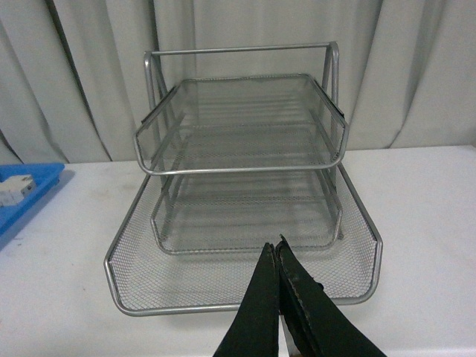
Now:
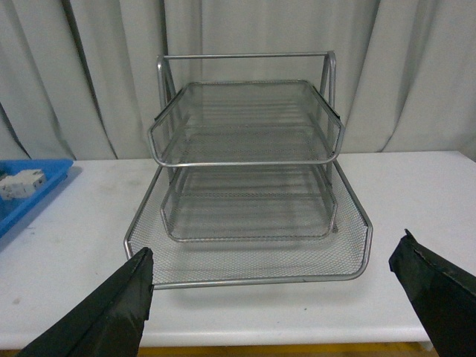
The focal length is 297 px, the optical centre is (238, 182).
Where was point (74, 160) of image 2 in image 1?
[67, 163]
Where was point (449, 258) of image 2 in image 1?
[467, 267]
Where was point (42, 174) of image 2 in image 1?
[31, 180]
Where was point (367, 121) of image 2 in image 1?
[373, 116]
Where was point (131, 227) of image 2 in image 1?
[112, 245]
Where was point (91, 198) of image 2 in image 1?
[82, 205]
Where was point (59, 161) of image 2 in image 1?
[50, 165]
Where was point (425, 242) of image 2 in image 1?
[437, 249]
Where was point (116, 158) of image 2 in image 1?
[110, 160]
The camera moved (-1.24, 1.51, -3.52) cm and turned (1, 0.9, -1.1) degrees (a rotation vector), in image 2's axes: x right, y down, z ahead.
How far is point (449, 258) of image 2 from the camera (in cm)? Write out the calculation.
Match in image 1: (467, 267)
Lens distortion: small
Without the rotation = (467, 267) rotated by (-1, -0.9, 1.1) degrees = (459, 276)
Parallax in y = 276 - 258 = 18 px
Pixels from centre = 276 - 182 = 94 px
Depth = (focal length × move down - pixels from centre × move ahead) / parallax = (297 × 1.51 - 94 × (-3.52)) / 18 = (448.47 - (-330.88)) / 18 = 779.35 / 18 = 43.3 cm
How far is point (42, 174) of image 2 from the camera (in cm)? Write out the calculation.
Match in image 1: (31, 180)
Lens distortion: small
Without the rotation = (31, 180) rotated by (-1, -0.9, 1.1) degrees = (24, 181)
Parallax in x = 24 - 42 = -18 px
Pixels from centre = 24 - 238 = -214 px
Depth = (focal length × move right - pixels from centre × move ahead) / parallax = (297 × (-1.24) - (-214) × (-3.52)) / (-18) = (-368.28 - 753.28) / (-18) = -1121.56 / (-18) = 62.3 cm
